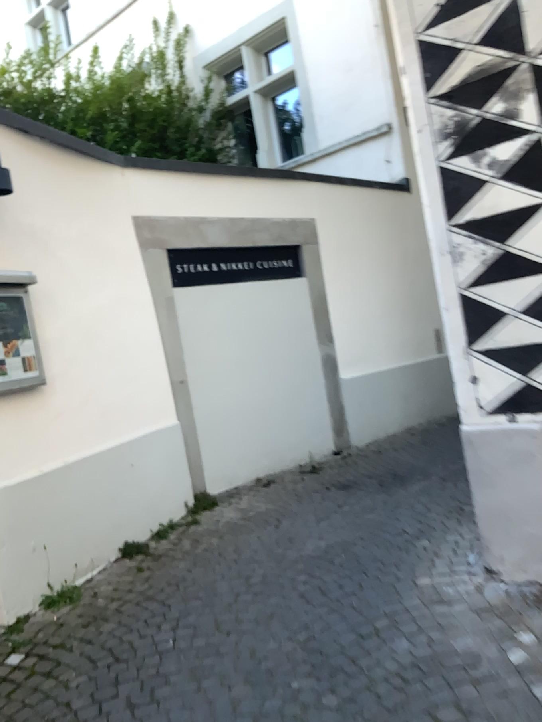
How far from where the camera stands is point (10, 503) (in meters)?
3.07

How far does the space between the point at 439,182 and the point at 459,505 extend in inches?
74.7

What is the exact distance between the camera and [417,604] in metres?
2.64

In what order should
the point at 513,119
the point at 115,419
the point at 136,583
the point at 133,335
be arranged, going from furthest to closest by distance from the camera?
the point at 133,335, the point at 115,419, the point at 136,583, the point at 513,119

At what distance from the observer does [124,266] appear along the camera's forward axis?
4.35 m

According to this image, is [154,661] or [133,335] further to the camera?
[133,335]

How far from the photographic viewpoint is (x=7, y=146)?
134 inches

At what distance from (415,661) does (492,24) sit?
2368mm

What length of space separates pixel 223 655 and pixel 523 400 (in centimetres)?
154

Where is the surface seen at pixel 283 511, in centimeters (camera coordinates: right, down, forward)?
(8, 96, 413)

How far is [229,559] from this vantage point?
342 cm

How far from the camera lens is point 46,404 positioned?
338 centimetres

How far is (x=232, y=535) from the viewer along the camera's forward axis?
3.79m

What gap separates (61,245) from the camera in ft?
12.3

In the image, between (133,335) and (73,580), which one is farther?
(133,335)

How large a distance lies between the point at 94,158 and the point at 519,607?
11.7 ft

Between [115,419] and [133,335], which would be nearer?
[115,419]

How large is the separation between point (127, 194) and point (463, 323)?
272 centimetres

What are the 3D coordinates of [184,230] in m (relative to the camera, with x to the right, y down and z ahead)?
(-0.66, -0.99, 4.86)

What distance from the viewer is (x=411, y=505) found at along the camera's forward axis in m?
3.84

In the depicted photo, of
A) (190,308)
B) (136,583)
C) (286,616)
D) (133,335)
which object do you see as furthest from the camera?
(190,308)

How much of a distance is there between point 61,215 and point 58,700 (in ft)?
8.47

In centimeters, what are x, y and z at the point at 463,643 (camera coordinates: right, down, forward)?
(69, 101, 233)
